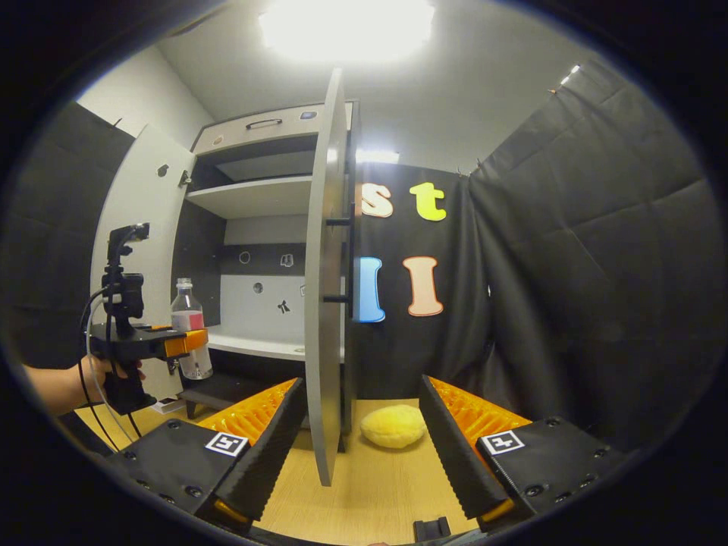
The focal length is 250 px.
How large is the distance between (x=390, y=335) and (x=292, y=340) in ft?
1.633

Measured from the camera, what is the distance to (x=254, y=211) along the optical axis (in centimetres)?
75.6

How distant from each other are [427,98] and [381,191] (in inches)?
47.42

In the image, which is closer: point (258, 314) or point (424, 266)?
point (258, 314)

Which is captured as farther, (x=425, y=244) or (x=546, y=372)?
(x=425, y=244)

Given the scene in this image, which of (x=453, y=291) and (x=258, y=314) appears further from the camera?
(x=453, y=291)

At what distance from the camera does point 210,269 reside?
28.81 inches

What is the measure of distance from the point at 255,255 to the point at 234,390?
1.842 ft

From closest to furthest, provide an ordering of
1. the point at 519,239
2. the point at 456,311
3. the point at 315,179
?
1. the point at 315,179
2. the point at 519,239
3. the point at 456,311

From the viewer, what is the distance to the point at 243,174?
2.456 ft

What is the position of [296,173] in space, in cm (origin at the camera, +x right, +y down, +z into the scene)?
(-24.2, -40.7, 78.4)

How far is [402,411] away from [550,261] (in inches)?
30.33

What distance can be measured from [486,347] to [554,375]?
435 millimetres

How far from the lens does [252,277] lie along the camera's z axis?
78.8cm

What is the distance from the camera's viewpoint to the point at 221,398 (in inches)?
24.14

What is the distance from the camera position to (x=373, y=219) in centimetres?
117.2

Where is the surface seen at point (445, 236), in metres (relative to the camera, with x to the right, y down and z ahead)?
(0.424, -0.218, 1.205)

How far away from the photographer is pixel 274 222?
0.807 m

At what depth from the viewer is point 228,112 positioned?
5.875ft

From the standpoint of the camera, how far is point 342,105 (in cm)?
36.4

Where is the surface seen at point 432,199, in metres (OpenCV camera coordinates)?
(0.383, -0.469, 1.268)

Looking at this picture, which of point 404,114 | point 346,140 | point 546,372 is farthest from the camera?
point 404,114

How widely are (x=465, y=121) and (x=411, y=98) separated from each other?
20.79 inches
